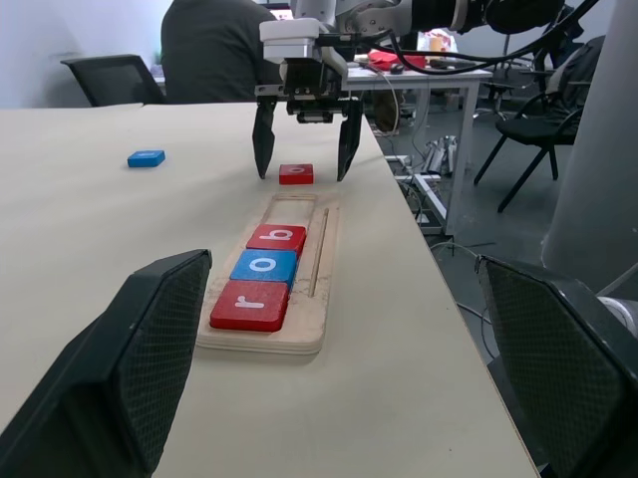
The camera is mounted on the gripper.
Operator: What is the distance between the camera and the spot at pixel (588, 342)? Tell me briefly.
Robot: Somewhere near 2.4 inches.
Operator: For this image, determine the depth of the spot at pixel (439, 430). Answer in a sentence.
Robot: It's about 5.5 inches away.
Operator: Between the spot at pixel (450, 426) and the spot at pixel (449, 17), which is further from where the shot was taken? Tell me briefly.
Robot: The spot at pixel (449, 17).
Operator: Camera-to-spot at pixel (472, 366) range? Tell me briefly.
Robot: About 6.6 inches from the camera.
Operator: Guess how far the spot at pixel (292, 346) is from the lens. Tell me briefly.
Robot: About 6.4 inches.
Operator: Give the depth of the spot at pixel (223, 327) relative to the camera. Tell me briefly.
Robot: About 6.7 inches from the camera.
